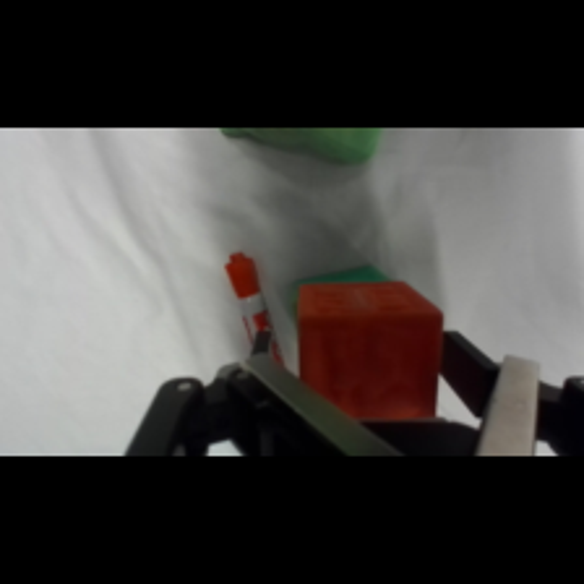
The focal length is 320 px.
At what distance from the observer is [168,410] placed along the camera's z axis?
90 mm

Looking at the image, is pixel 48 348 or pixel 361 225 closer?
pixel 361 225

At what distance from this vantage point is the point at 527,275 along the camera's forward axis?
211 mm

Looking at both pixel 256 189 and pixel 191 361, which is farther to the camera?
pixel 191 361

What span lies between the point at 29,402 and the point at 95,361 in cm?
6.8

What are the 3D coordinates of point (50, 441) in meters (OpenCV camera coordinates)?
(-0.196, 0.118, 0.255)

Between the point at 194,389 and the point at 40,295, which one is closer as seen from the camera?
the point at 194,389

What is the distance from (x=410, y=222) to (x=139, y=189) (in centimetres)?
17.8

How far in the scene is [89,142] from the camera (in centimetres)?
19.9

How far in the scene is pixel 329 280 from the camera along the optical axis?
8.26 inches

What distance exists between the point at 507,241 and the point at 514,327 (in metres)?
0.061

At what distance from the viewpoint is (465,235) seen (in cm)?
20.6

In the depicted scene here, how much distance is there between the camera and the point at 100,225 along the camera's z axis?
21.1cm

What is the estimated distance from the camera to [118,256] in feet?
0.710

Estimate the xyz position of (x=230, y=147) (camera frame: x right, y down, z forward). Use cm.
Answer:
(-3.9, -9.3, 19.7)

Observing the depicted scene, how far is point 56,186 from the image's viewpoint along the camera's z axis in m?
0.206
